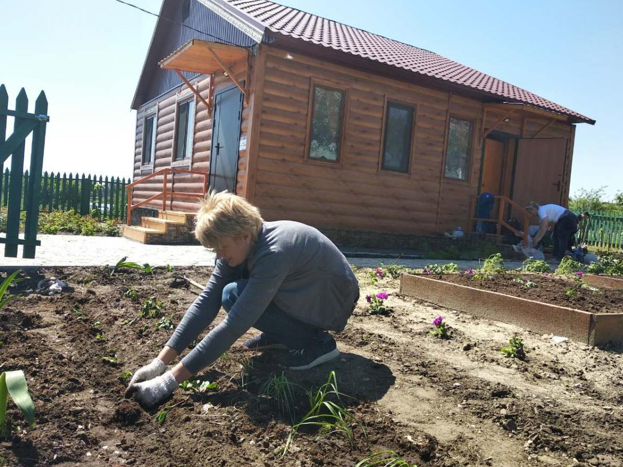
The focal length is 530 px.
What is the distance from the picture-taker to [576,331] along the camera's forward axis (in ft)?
12.2

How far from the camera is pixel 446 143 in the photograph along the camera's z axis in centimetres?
1160

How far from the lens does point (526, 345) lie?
3.68 m

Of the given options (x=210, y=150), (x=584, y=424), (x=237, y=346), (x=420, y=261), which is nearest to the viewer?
(x=584, y=424)

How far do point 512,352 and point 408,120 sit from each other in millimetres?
8436

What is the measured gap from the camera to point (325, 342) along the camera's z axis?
312 cm

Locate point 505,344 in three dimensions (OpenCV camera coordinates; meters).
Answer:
(1.31, 0.76, 3.65)

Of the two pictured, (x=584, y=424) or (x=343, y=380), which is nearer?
(x=584, y=424)

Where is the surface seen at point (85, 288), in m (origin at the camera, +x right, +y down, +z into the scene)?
(-2.13, 0.52, 4.99)

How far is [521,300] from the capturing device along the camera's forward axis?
4.16m

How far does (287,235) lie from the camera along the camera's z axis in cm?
277

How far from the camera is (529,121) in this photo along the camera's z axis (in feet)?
43.2

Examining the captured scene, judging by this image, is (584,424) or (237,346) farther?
(237,346)

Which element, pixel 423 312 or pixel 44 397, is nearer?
pixel 44 397

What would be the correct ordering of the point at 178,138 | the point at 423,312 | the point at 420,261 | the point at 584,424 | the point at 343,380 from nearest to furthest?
the point at 584,424 → the point at 343,380 → the point at 423,312 → the point at 420,261 → the point at 178,138

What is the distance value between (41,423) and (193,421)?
62 cm

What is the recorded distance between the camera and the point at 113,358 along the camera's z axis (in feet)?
10.2

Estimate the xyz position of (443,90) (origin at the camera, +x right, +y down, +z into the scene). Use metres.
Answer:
(2.83, -3.06, 11.42)

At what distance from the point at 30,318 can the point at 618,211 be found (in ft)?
94.9

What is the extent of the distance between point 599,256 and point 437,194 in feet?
14.8

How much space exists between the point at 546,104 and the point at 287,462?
13452mm

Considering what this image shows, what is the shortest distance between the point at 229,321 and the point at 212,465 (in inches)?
27.4

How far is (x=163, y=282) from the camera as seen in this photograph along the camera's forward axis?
209 inches
